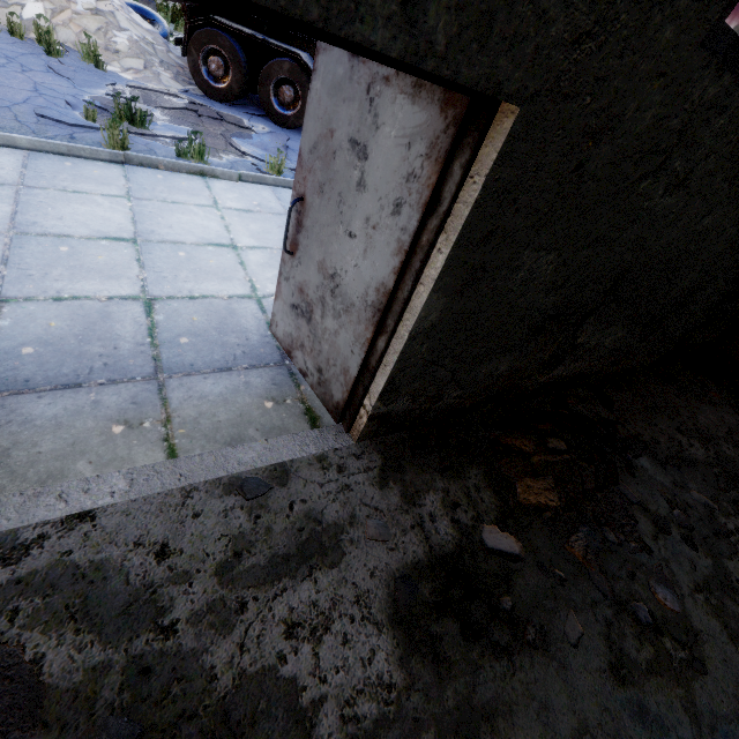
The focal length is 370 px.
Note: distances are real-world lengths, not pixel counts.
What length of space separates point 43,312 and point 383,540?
3.11 m

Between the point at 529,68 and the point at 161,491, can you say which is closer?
the point at 529,68

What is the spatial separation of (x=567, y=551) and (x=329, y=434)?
1.94m

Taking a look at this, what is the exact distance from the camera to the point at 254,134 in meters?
7.38

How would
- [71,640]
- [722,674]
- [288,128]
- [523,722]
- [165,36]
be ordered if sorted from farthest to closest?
[165,36]
[288,128]
[722,674]
[523,722]
[71,640]

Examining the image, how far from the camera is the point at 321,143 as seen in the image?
2.23 m

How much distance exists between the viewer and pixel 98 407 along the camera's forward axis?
249cm

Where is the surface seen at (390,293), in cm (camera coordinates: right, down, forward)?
(12, -43, 209)

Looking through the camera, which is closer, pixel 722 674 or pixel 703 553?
pixel 722 674

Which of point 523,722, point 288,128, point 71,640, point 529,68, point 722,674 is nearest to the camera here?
point 529,68

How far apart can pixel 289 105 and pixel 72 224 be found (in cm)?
666

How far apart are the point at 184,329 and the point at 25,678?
237cm

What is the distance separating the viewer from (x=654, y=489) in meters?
3.50

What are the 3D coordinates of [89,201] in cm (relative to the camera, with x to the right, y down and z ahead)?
(-315, -189, 416)

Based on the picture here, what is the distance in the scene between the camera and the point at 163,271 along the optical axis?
3688 mm

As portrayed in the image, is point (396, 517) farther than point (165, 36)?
No

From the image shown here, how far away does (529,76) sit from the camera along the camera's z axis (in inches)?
51.3

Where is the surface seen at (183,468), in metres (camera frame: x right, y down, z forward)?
(-1.15, 0.61, 2.27)

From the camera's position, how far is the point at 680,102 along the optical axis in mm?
1720

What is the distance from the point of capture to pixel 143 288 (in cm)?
344

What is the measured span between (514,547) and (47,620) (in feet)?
8.57

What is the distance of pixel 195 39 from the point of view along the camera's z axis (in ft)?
25.5

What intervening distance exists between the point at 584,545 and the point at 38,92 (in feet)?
30.8
